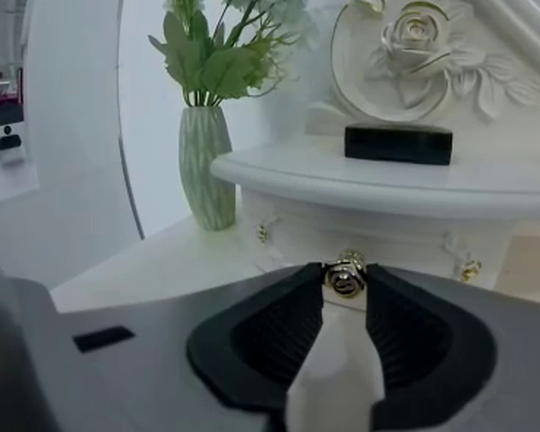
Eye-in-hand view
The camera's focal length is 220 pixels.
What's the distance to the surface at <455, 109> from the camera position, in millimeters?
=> 130 mm, roughly.
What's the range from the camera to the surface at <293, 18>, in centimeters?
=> Approximately 11.7 cm.
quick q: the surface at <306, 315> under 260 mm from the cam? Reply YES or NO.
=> YES.
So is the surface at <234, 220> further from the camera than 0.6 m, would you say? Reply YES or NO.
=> NO.
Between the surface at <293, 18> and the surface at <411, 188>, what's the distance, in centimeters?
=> They're about 14.3 cm apart.
